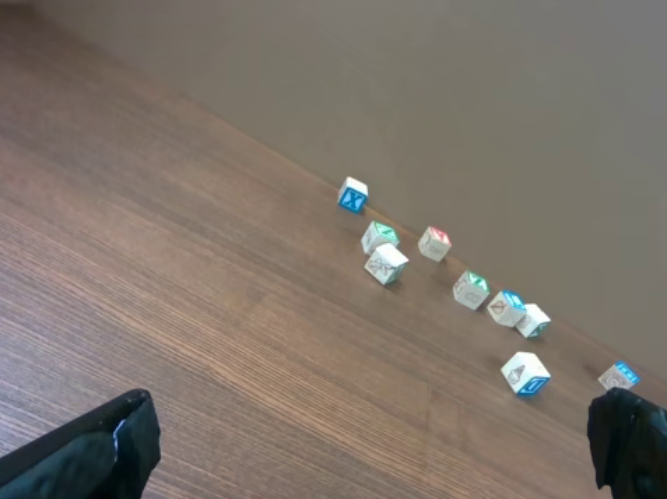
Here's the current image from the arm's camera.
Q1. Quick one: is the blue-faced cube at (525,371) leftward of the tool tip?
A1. no

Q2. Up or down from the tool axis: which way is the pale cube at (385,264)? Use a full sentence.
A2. In the gripper's own frame, pointing straight at the pale cube at (385,264) requires the gripper to move down.

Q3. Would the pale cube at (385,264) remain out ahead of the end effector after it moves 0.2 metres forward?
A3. yes

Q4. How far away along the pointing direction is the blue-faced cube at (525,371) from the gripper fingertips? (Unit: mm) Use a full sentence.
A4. The forward distance from the fingertips along the tool axis to the blue-faced cube at (525,371) is 280 millimetres.

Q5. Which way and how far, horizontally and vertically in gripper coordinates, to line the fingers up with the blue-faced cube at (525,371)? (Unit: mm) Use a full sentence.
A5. Aligning the claw with the blue-faced cube at (525,371) in the tool frame takes 141 millimetres right and 229 millimetres down.

